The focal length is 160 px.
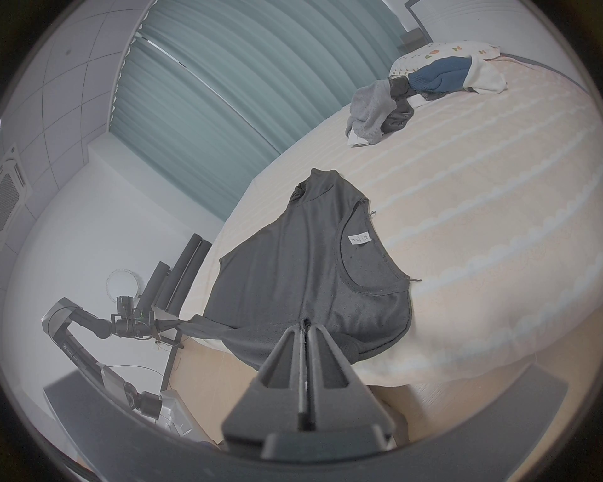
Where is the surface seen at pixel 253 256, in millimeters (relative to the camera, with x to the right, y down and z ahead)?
(-145, 46, 477)

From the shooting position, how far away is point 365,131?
0.361 m

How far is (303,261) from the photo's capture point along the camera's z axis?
30.4 cm

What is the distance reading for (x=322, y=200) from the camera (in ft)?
1.271

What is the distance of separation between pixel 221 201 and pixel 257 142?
1161 mm

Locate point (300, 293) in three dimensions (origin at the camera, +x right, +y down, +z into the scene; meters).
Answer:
(-0.001, 0.086, 0.258)

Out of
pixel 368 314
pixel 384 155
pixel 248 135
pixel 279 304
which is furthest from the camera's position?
pixel 248 135

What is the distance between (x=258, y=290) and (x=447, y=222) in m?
0.365

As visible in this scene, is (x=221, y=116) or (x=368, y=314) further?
(x=221, y=116)

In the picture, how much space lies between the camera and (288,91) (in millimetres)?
1128

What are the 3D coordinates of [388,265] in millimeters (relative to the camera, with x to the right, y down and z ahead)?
(110, 31, 190)

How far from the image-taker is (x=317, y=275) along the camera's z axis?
0.849 feet

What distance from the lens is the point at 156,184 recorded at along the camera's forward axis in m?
1.827

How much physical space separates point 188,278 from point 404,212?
2.405 metres

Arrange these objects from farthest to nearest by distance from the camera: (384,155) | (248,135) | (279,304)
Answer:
(248,135) → (384,155) → (279,304)

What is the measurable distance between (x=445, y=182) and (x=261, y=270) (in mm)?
409

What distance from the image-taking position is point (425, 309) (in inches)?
5.31

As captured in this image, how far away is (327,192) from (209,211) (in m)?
2.676

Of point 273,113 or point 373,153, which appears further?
point 273,113

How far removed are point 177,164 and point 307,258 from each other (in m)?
2.508

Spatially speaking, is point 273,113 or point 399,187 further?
point 273,113

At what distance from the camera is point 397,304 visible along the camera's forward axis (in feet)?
0.495

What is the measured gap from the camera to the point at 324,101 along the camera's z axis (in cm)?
116.5
